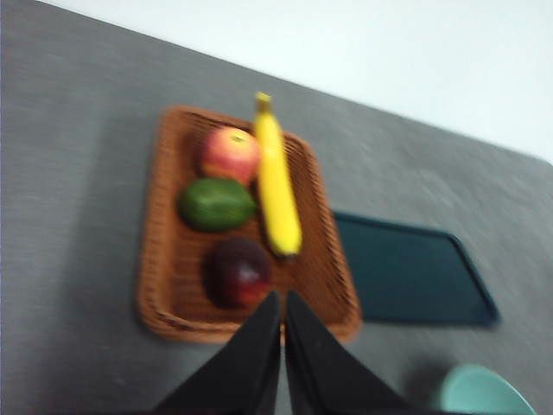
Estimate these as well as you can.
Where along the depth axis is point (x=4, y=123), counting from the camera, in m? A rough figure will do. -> About 0.42 m.
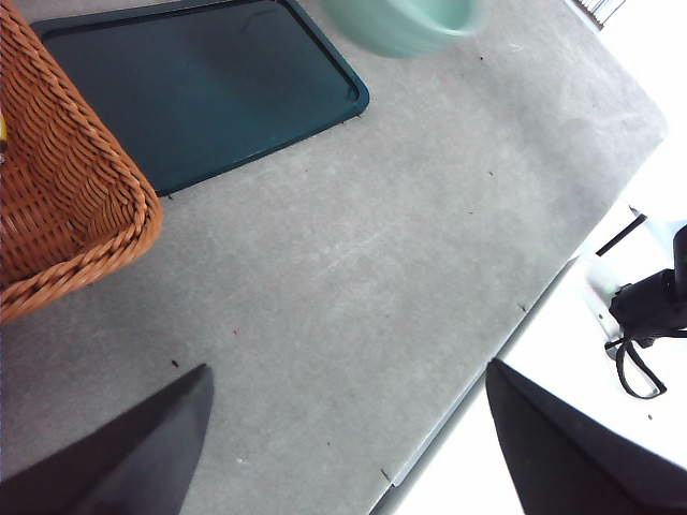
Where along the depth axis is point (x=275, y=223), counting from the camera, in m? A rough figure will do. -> About 0.39 m.
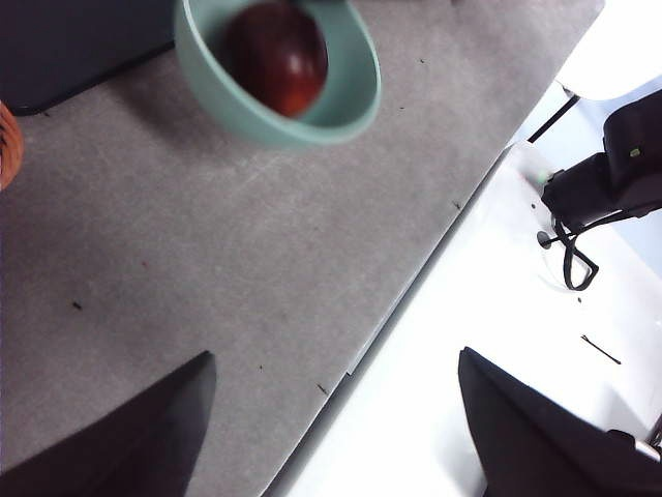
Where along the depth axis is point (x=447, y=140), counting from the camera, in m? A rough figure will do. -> About 0.47 m.
